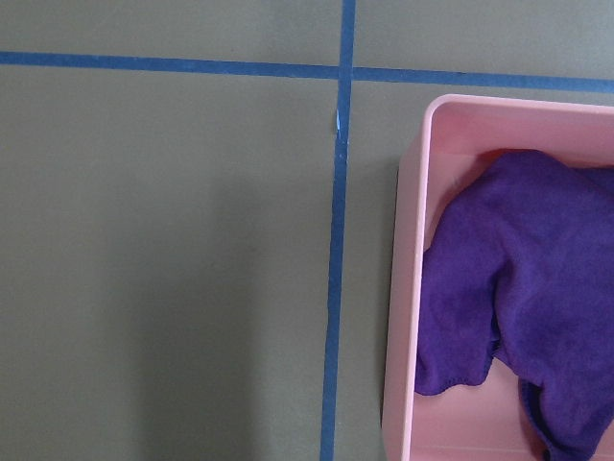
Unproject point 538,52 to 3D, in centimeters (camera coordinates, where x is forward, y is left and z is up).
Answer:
(34.3, -17.9, 13.7)

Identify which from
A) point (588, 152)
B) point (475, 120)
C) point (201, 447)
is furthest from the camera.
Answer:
point (201, 447)

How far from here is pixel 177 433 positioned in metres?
0.337

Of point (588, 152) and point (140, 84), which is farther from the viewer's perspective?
point (140, 84)

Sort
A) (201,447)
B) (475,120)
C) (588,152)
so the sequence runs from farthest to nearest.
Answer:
1. (201,447)
2. (588,152)
3. (475,120)

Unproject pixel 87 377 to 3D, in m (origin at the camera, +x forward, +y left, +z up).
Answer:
(0.337, 0.168, -0.113)

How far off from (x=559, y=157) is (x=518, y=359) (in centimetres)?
15.0

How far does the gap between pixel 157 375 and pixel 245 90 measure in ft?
0.745

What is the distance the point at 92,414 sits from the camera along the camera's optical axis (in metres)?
0.337

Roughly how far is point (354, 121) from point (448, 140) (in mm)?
74

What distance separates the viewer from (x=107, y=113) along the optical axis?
34.1cm

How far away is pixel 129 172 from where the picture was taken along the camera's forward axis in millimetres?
340

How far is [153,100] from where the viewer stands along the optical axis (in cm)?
34.1

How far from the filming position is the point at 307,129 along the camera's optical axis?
0.341 meters

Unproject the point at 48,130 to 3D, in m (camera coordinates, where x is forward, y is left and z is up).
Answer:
(0.340, 0.200, 0.076)

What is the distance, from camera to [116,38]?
13.46 inches

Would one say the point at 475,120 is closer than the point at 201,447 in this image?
Yes

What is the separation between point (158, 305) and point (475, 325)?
23.7cm

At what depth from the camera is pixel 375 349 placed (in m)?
0.339

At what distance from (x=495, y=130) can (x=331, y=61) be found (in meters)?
0.135

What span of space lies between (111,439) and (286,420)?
134mm

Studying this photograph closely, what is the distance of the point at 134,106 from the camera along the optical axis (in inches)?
13.42

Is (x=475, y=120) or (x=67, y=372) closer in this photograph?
(x=475, y=120)
